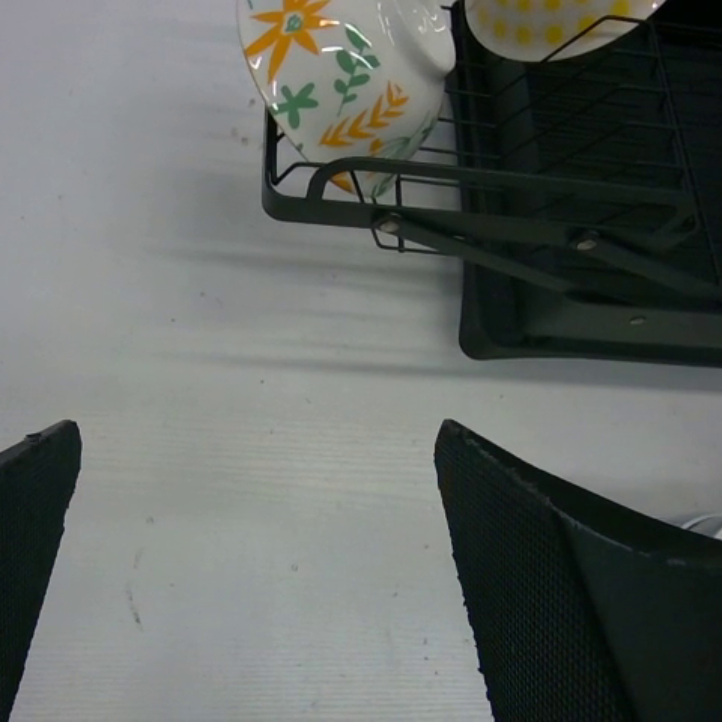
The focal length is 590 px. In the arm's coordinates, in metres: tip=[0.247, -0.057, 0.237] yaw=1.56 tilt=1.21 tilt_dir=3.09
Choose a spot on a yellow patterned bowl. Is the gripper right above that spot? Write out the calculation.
Yellow patterned bowl: pixel (525, 30)
Spot straight below the gripper: (220, 537)
Offset right in the image ≈ 0.153 m
Offset up in the image ≈ 0.261 m
Image right, in the arm's axes = (cos(yaw), sin(yaw)) = (cos(1.56), sin(1.56)) = (0.011, 1.000)
Image up, in the arm's axes = (-sin(yaw), cos(yaw)) = (-1.000, 0.011)
Move = offset right × image right + offset up × image up = 0.153 × (0.011, 1.000) + 0.261 × (-1.000, 0.011) = (-0.259, 0.156) m
Target = tip + move = (0.247, -0.057) + (-0.259, 0.156) = (-0.012, 0.099) m
Distance to move = √((-0.259)² + 0.156²) = 0.302 m
Lined up (within 0.02 m)? 0.302 ≥ 0.02, so no
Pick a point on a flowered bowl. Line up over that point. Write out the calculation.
Flowered bowl: pixel (349, 74)
Spot straight below the gripper: (220, 537)
Offset right in the image ≈ 0.039 m
Offset up in the image ≈ 0.164 m
Image right, in the arm's axes = (cos(yaw), sin(yaw)) = (cos(1.56), sin(1.56)) = (0.011, 1.000)
Image up, in the arm's axes = (-sin(yaw), cos(yaw)) = (-1.000, 0.011)
Move = offset right × image right + offset up × image up = 0.039 × (0.011, 1.000) + 0.164 × (-1.000, 0.011) = (-0.164, 0.041) m
Target = tip + move = (0.247, -0.057) + (-0.164, 0.041) = (0.083, -0.016) m
Distance to move = √((-0.164)² + 0.041²) = 0.169 m
Lined up before moving (within 0.02 m)? 0.169 ≥ 0.02, so no
